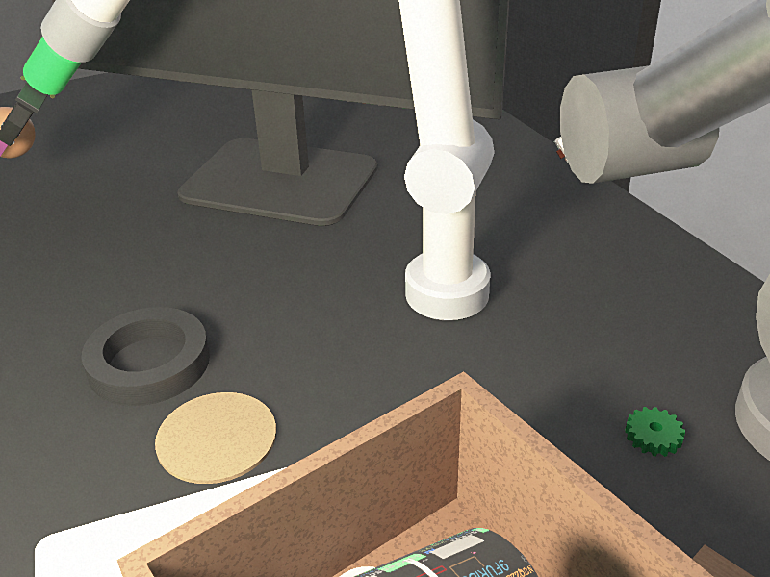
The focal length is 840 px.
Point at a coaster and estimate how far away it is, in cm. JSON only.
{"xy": [216, 438], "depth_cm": 71.4}
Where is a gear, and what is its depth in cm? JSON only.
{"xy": [654, 431], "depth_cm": 69.8}
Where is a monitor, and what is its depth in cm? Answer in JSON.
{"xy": [285, 71], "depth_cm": 97.2}
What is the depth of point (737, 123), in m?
3.198
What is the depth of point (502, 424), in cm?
55.8
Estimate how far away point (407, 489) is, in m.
0.607
